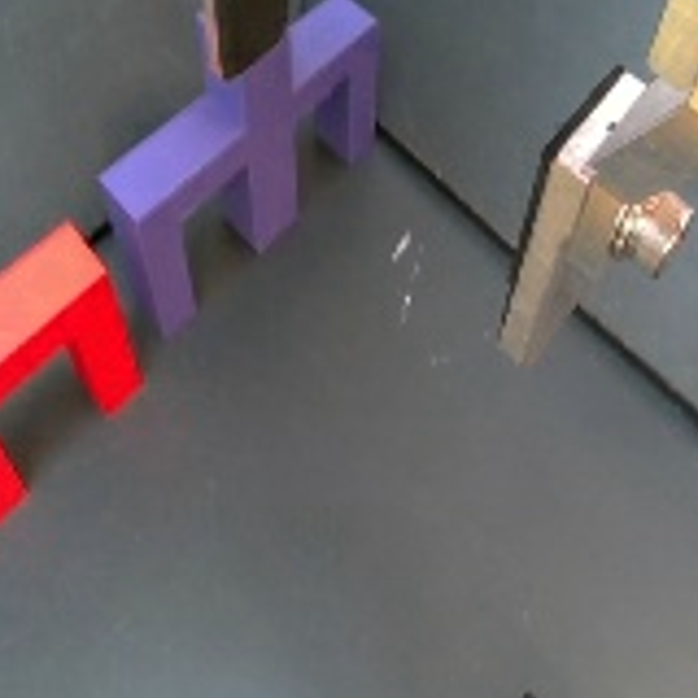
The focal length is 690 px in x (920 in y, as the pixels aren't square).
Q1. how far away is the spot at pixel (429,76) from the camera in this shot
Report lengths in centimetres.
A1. Its depth is about 39.4 centimetres.

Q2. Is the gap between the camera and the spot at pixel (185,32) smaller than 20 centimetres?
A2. Nope.

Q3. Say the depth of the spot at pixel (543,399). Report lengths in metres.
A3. Somewhere near 0.340 metres.

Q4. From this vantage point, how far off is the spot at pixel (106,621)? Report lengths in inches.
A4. 11.3 inches.

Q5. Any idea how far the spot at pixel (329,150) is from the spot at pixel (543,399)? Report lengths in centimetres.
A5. ~16.9 centimetres

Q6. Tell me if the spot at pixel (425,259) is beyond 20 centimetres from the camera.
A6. Yep.

